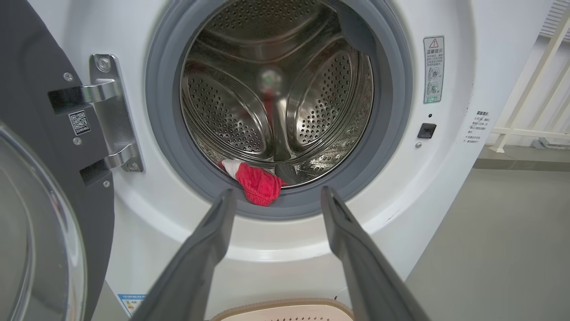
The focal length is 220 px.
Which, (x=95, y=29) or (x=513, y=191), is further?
(x=513, y=191)

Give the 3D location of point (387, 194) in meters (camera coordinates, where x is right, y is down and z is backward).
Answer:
(0.165, 0.061, -0.346)

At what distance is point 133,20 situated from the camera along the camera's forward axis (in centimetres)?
19.5

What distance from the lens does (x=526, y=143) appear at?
124.8 cm

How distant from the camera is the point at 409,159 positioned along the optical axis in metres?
0.318

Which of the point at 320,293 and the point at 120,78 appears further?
the point at 320,293

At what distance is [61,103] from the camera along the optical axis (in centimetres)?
17.0

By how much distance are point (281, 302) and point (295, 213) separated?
0.581ft

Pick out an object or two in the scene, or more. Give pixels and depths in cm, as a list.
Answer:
- red garment (258, 185): 35.5 cm
- steel hinge (111, 116): 22.2 cm

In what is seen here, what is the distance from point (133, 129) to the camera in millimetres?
241

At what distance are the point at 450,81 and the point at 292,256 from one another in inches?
13.56

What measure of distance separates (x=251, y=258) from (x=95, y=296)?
203mm

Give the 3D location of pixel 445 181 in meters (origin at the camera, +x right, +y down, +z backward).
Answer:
(0.245, 0.039, -0.323)

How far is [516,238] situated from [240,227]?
100.5cm

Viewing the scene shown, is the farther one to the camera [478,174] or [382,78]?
[478,174]

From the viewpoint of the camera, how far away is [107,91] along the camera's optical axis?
20.7cm

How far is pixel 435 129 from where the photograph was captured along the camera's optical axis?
0.969 feet

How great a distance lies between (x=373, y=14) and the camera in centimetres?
21.5
